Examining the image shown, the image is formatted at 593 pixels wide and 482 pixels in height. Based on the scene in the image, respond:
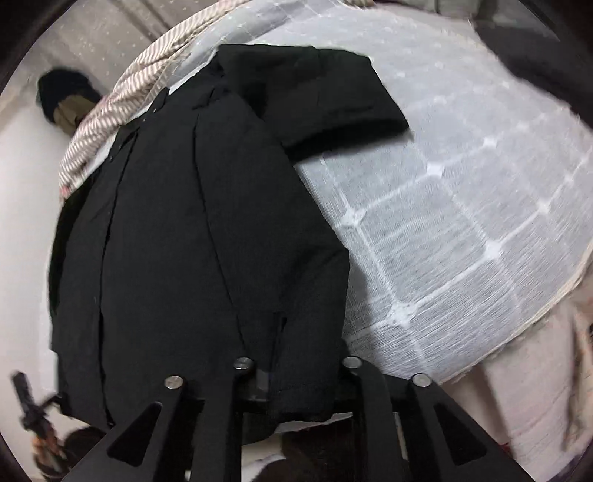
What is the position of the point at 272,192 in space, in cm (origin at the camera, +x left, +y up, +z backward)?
(1.6, 4.1, -13.8)

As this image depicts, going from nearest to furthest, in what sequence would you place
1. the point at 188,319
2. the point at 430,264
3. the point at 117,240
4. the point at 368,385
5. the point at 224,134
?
the point at 368,385 → the point at 430,264 → the point at 188,319 → the point at 224,134 → the point at 117,240

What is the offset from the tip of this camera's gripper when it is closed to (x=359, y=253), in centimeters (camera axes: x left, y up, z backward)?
(-3.6, 3.9, -0.4)

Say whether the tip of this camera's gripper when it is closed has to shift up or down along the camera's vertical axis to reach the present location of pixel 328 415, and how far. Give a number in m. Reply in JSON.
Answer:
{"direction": "down", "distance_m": 0.021}

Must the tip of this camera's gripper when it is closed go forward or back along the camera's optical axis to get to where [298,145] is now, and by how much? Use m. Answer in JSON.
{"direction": "forward", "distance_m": 0.039}

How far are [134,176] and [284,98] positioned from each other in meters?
0.257

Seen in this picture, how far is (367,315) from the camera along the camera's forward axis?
0.119 m

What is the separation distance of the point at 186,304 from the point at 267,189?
97 mm

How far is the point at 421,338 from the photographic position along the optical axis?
0.104m

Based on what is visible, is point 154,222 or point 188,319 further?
point 154,222

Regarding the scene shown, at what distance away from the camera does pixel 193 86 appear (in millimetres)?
341

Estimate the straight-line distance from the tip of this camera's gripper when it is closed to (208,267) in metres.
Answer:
0.072

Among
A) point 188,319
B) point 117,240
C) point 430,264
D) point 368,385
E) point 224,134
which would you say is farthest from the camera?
point 117,240

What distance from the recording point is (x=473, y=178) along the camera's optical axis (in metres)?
0.120

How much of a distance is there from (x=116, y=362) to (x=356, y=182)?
268 mm

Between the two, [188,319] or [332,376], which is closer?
[332,376]

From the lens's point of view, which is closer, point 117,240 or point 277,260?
point 277,260

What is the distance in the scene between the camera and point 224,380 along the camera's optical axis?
0.234 feet

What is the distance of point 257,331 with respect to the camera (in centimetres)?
11.7

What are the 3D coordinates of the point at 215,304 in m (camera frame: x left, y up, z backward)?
(0.053, -0.031, -0.137)

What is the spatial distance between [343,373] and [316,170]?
14.2 centimetres

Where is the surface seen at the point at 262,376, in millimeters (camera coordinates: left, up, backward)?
(14, -48, -82)

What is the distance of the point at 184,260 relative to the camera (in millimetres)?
158

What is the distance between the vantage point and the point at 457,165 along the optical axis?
12.7cm

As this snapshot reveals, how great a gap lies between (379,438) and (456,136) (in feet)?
0.676

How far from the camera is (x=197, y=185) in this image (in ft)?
0.584

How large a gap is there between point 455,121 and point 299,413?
0.236 metres
